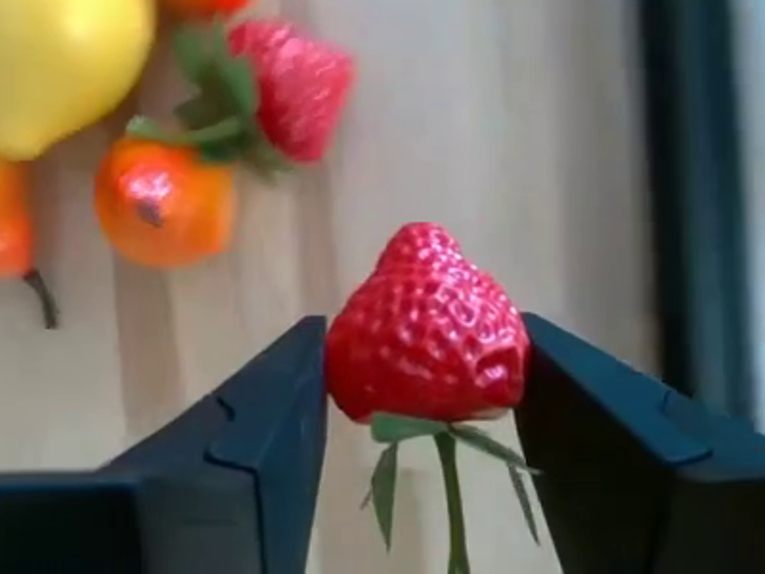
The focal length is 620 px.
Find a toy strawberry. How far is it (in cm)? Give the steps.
Pixel: (425, 337)
Opposite edges: (369, 423), (527, 364)
Size in pixels = √((527 − 369)² + (423 − 364)²) = 169 px
Real size ≈ 2.3 cm
Depth = focal length × real size ÷ size in pixels = 620 × 2.3 ÷ 169 = 8.4 cm
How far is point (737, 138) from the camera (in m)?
0.162
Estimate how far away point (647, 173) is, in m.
0.171
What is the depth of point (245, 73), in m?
0.125
